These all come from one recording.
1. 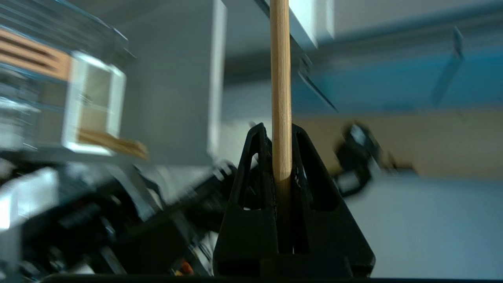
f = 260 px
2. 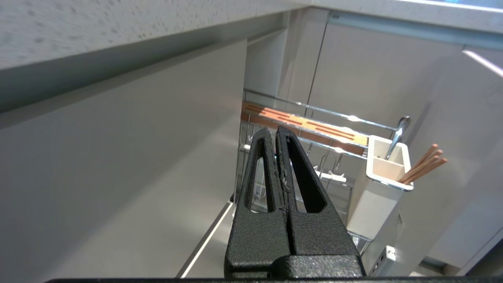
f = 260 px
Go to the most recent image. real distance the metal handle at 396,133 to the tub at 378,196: 15.7 centimeters
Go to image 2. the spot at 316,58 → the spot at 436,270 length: 84.1 centimeters
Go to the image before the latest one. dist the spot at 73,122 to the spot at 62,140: 3.6 centimeters
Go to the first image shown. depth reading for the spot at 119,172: 81.6 centimeters
